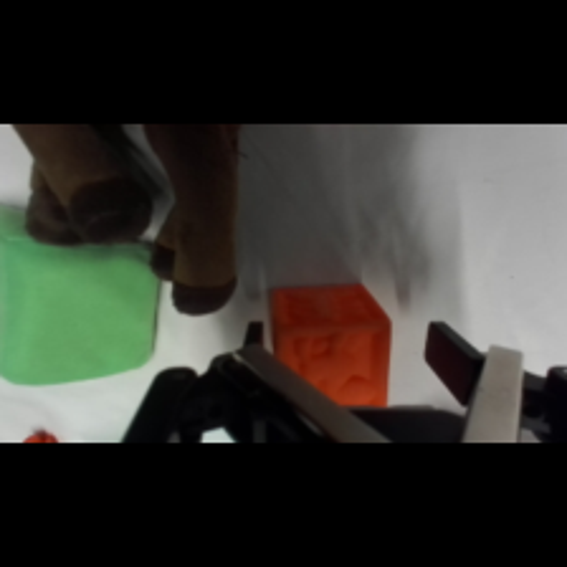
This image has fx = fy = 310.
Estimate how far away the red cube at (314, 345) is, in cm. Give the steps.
Physical size ≈ 5.2 cm
Endpoints: (274, 345), (388, 345)
Size in pixels = 388 − 274 = 114 px
Distance from the camera = focal length × physical size / size in pixels = 310 × 5.2 / 114 = 14.1 cm
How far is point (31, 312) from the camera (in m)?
0.135
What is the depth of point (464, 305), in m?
0.186
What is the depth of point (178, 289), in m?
0.131
